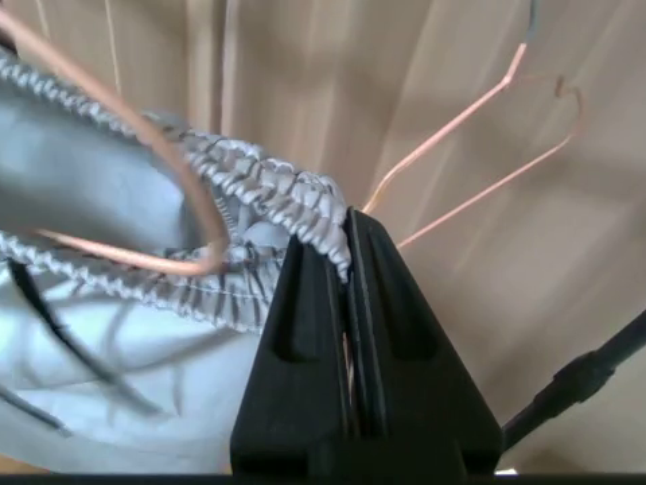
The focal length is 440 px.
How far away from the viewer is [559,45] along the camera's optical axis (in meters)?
0.440

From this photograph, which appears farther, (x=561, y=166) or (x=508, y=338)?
(x=508, y=338)

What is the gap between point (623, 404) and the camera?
759 mm

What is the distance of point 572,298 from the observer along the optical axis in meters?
0.644

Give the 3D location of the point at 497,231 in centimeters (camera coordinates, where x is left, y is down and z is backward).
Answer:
(-23.8, -1.5, -60.7)

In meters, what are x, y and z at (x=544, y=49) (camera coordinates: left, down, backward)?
(-0.223, -0.195, -0.447)

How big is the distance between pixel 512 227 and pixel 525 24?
0.839 ft

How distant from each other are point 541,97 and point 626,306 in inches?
13.56

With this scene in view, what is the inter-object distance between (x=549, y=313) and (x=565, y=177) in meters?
0.240

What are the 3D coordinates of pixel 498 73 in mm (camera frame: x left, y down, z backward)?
(-190, -183, -479)

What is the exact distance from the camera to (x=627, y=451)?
82.7 cm

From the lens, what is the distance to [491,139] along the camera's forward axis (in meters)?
0.524

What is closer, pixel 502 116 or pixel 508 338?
pixel 502 116

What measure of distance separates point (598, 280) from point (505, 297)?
4.86 inches

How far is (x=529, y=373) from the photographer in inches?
30.57

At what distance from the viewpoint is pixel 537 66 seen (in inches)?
18.07

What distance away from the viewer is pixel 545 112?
48.8 cm

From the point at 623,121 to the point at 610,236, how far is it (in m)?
0.158

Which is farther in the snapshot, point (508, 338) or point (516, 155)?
point (508, 338)

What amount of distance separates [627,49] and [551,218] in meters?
0.212

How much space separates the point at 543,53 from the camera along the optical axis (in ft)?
1.476
